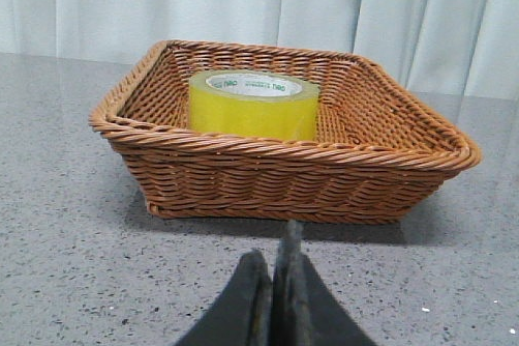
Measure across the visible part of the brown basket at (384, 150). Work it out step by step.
Actual size ≈ 23.7 cm
Opposite edges: (93, 126), (467, 138)
Size in the image = sqrt((467 - 93)^2 + (138 - 126)^2) = 374 px
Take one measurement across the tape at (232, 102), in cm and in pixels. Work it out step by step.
Actual size ≈ 10.2 cm
Opposite edges: (190, 98), (316, 109)
Size in the image = sqrt((316 - 190)^2 + (109 - 98)^2) = 126 px
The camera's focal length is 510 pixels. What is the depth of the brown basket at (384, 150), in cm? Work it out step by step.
Distance = focal length * actual size / size in the image = 510 * 23.7 / 374 = 32.3 cm
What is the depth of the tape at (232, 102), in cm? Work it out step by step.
Distance = focal length * actual size / size in the image = 510 * 10.2 / 126 = 41.3 cm
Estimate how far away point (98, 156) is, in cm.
41.0
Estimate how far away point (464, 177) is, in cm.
46.0
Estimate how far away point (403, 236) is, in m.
0.342
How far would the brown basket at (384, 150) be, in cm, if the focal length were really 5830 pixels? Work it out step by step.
Distance = focal length * actual size / size in the image = 5830 * 23.7 / 374 = 369.4 cm
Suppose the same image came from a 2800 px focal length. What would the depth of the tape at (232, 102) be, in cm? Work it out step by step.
Distance = focal length * actual size / size in the image = 2800 * 10.2 / 126 = 226.7 cm
